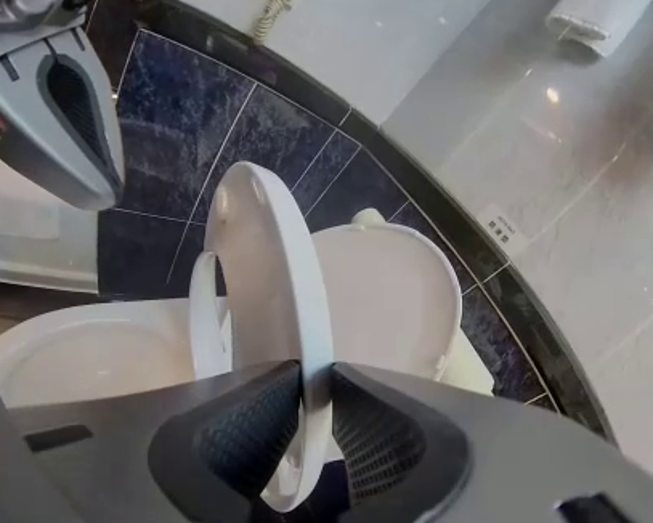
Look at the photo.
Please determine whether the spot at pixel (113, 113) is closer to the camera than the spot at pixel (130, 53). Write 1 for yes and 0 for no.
1
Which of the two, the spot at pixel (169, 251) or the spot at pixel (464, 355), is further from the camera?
The spot at pixel (169, 251).
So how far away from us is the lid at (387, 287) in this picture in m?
0.340 meters.
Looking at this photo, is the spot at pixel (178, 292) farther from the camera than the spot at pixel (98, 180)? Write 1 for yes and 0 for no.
1
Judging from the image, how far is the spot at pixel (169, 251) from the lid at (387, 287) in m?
0.648 meters.
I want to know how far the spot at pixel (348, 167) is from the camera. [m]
0.664 meters.
